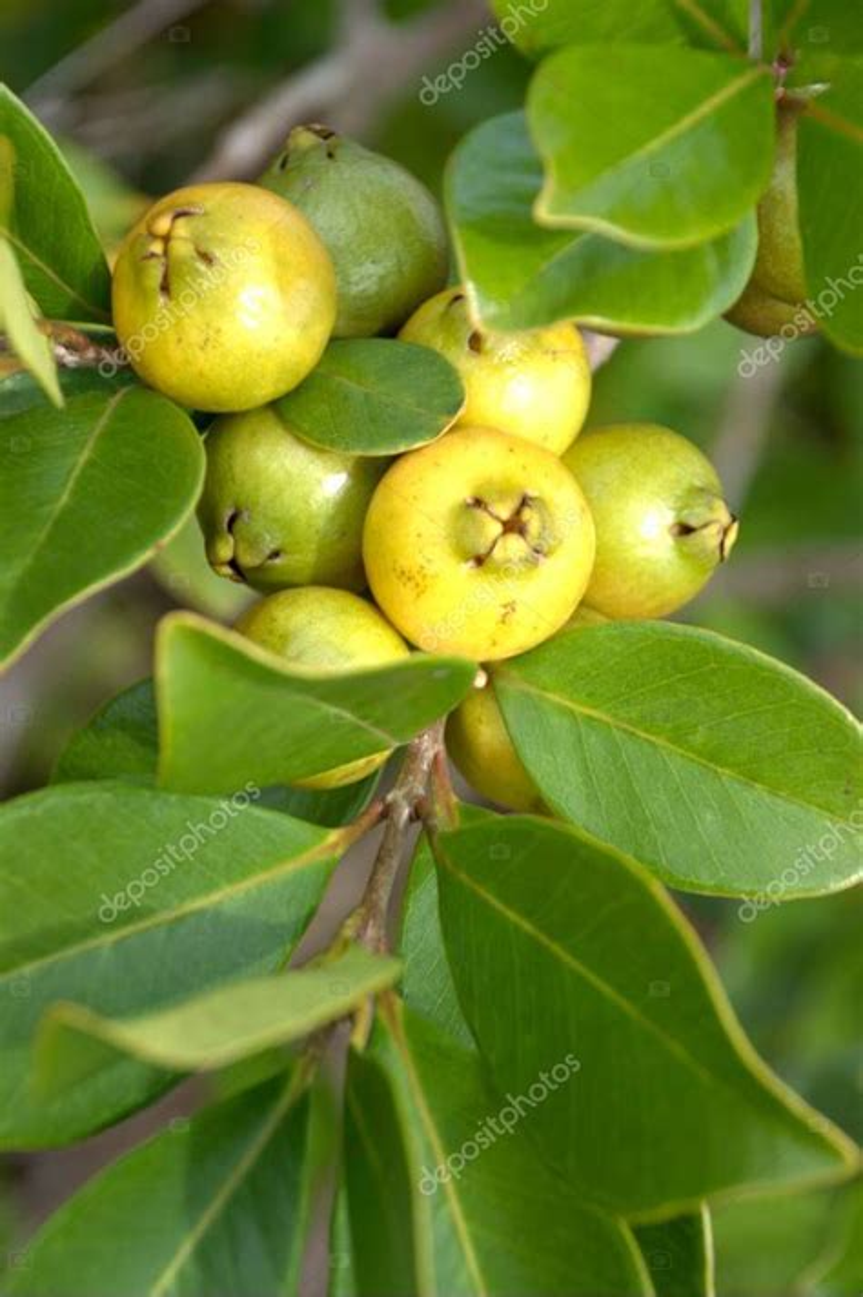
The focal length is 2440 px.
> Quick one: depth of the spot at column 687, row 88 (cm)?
32.9
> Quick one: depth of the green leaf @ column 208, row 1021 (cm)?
27.7
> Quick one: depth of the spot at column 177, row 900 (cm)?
33.2
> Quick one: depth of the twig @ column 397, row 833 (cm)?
35.0
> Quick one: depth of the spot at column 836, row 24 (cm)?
34.3
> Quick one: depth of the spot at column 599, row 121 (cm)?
31.4
